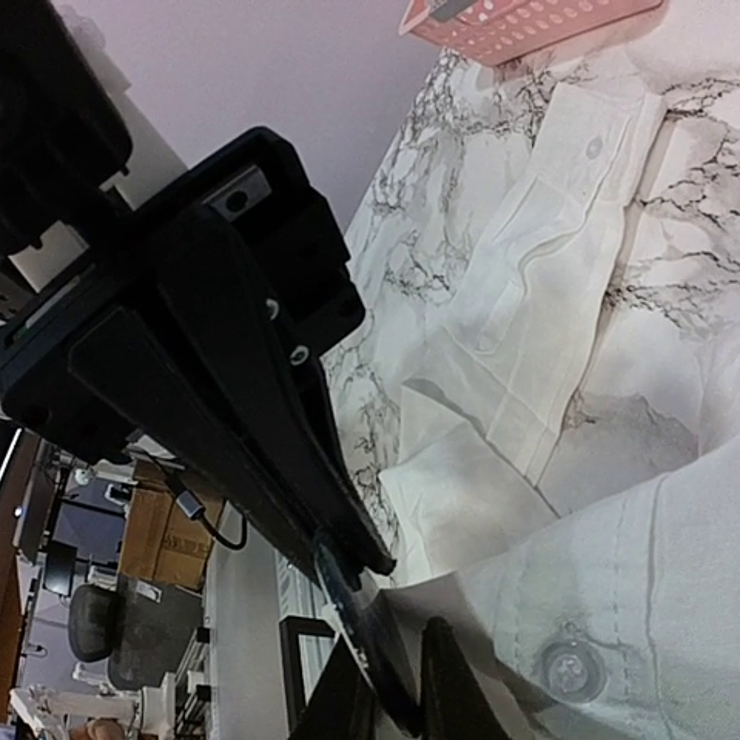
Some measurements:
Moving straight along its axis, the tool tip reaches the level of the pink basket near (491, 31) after 0.324 m.
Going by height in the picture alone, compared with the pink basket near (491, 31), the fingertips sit lower.
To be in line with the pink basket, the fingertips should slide 0.072 m right.
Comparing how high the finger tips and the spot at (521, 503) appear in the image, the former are lower.
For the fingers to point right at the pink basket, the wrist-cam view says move up.
